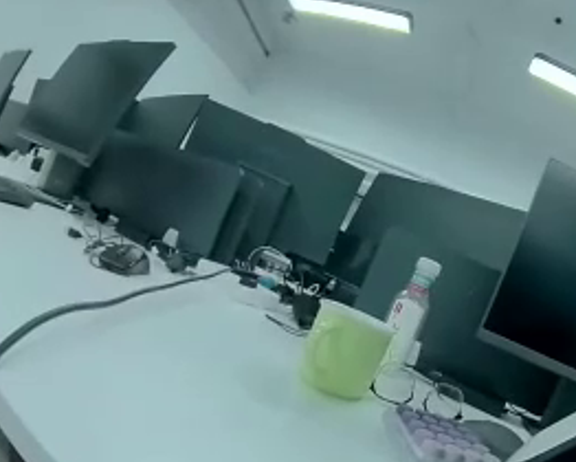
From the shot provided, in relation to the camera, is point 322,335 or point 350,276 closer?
point 322,335

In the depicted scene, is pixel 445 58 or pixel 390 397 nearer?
pixel 390 397

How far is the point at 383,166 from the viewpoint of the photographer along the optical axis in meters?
3.419

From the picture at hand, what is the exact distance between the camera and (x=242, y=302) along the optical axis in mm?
636

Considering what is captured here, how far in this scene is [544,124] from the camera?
289.5 cm

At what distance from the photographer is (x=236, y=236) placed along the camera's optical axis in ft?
2.872

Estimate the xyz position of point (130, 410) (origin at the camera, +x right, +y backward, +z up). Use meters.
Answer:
(-0.108, -0.202, -0.104)

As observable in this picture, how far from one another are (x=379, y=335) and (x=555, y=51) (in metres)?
3.289

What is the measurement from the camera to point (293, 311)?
639 mm

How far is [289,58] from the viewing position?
15.430 ft

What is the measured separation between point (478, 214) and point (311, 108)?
150.88 inches

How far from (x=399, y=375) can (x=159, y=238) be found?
2.246ft

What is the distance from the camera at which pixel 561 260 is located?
14.70 inches

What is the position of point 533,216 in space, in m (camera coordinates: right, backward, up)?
(0.351, -0.410, 0.040)

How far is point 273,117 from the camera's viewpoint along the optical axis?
4.528 m

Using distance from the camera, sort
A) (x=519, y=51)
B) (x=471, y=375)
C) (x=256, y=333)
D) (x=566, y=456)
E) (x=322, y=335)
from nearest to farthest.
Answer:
(x=566, y=456)
(x=322, y=335)
(x=256, y=333)
(x=471, y=375)
(x=519, y=51)

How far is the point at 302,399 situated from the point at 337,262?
0.759 metres

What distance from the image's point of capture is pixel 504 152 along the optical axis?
10.349 ft

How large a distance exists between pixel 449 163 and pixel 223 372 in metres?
3.668

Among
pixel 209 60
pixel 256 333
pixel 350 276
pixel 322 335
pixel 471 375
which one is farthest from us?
pixel 209 60

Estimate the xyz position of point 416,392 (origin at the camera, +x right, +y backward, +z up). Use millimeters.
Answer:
(179, -432, -240)

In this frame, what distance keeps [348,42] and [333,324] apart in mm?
4328

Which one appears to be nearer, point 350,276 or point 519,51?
point 350,276
